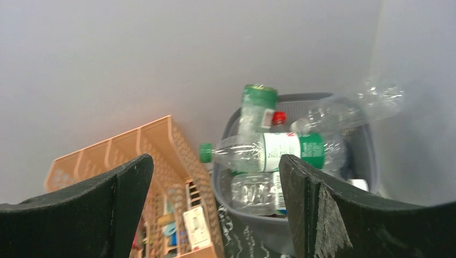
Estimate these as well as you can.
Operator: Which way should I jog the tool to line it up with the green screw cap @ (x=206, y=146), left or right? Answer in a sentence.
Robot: With respect to the fingers, the green screw cap @ (x=206, y=146) is located on the left.
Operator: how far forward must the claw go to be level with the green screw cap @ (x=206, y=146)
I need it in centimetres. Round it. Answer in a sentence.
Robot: The along-axis distance from the fingertips to the green screw cap @ (x=206, y=146) works out to 17 cm.
